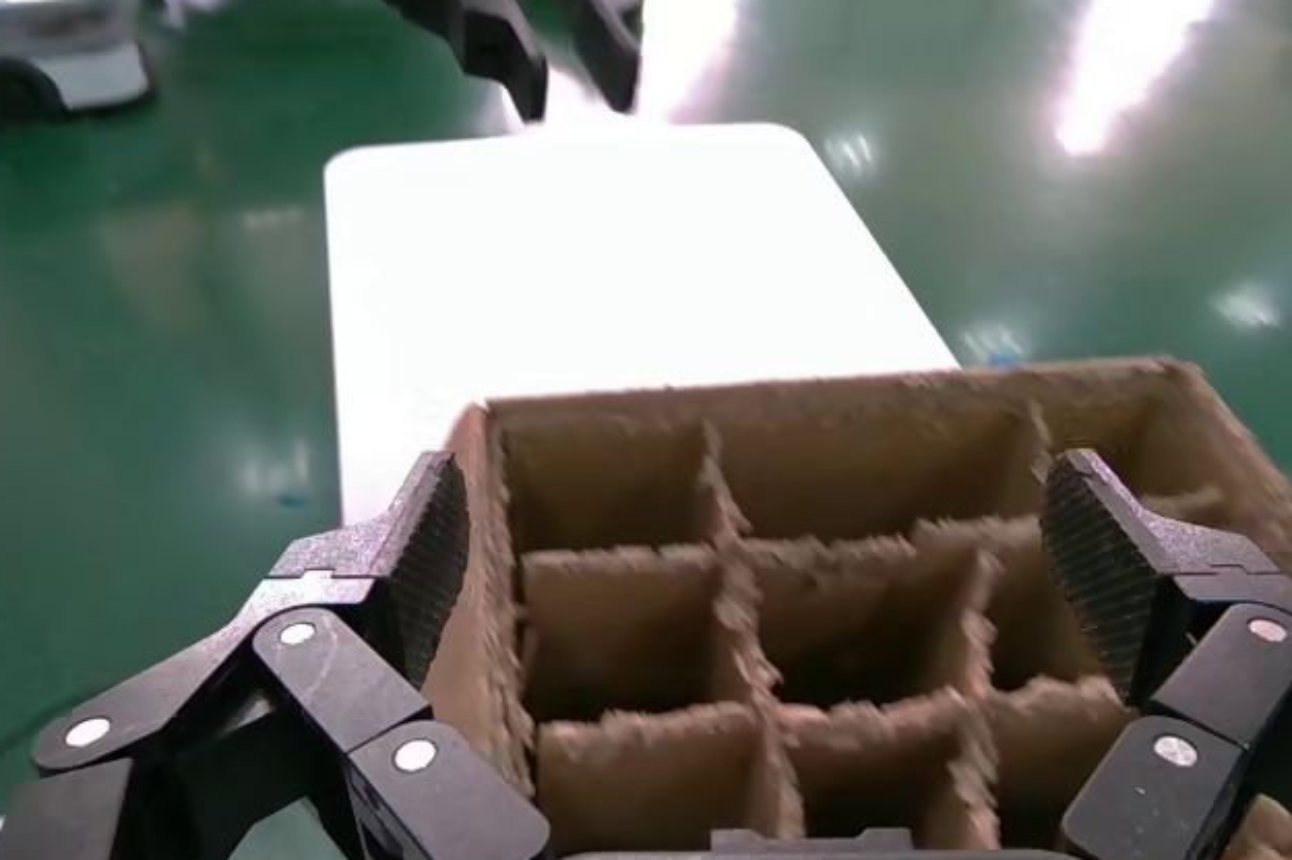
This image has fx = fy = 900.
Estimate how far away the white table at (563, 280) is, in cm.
97.1
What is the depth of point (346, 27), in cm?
270.1
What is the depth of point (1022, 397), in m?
0.487
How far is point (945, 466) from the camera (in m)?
0.508
